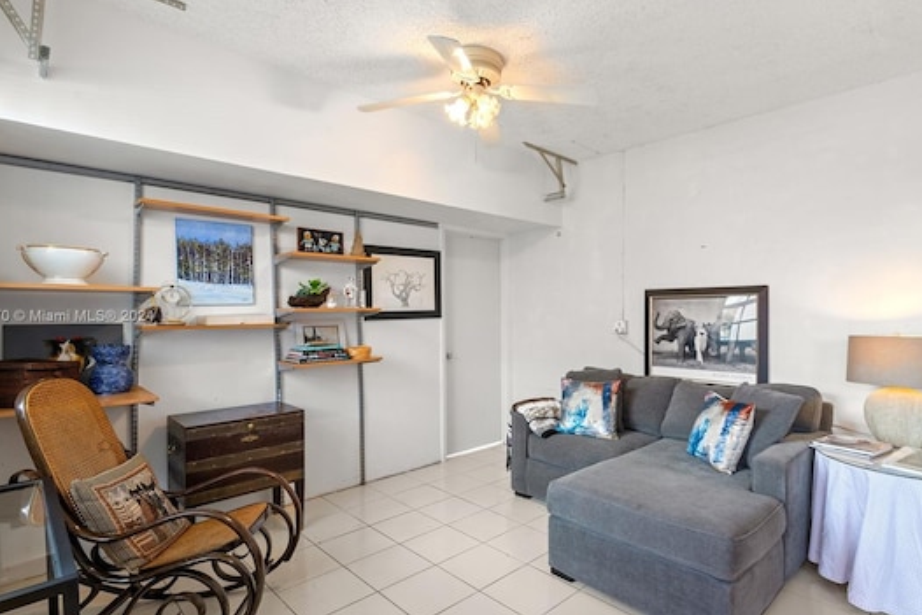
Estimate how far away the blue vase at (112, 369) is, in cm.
261.1
